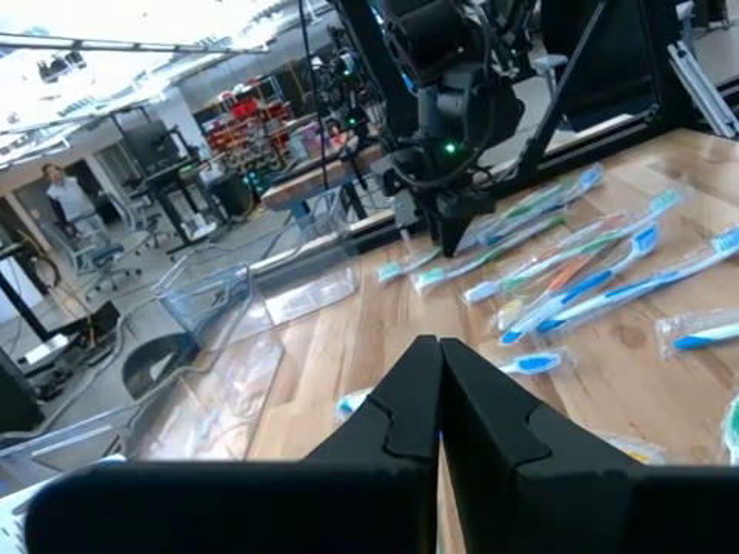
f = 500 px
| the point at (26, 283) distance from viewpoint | 4.31 metres |
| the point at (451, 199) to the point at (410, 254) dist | 0.23 metres |
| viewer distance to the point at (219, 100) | 5.05 metres |
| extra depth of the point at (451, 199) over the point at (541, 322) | 0.10 metres |
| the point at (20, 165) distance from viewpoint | 4.69 metres |
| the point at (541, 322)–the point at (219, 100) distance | 5.20 metres |
